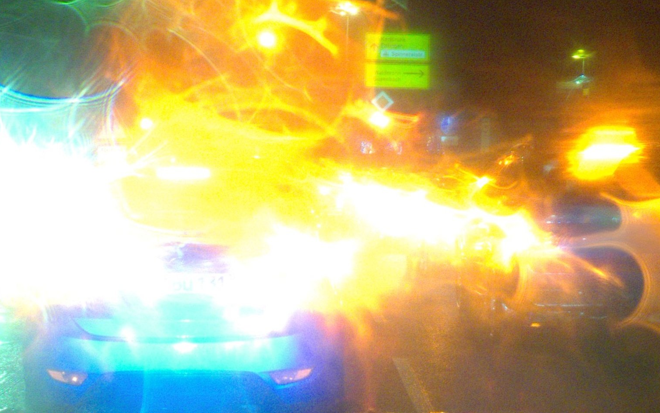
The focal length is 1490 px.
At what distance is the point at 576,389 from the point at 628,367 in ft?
1.53

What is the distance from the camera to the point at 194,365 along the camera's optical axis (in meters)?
7.63

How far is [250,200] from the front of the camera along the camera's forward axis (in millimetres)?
7765

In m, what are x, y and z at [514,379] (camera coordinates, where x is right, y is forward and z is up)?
(1.44, 11.60, -1.34)

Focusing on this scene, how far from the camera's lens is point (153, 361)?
301 inches

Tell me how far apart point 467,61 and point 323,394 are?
45.2 m

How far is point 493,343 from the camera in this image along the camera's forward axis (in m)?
12.0

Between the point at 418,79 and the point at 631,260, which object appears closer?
the point at 631,260

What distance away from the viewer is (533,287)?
11899 millimetres

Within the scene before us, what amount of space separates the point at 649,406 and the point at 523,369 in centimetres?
208

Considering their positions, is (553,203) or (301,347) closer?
(301,347)

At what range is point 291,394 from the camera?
304 inches

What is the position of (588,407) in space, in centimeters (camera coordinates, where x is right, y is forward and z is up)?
(166, 963, -128)

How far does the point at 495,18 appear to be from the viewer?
170 feet

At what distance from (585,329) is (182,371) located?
508 centimetres

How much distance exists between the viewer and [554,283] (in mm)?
11884

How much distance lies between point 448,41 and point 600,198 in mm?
40835

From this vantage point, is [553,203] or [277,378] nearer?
[277,378]

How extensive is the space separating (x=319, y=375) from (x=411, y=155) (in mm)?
44857

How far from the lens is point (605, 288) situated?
38.8 feet

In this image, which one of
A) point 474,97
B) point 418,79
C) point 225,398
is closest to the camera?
point 225,398

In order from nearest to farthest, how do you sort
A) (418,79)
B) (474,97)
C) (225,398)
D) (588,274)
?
1. (225,398)
2. (588,274)
3. (474,97)
4. (418,79)

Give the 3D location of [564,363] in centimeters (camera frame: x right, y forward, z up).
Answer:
(186, 1184, -124)
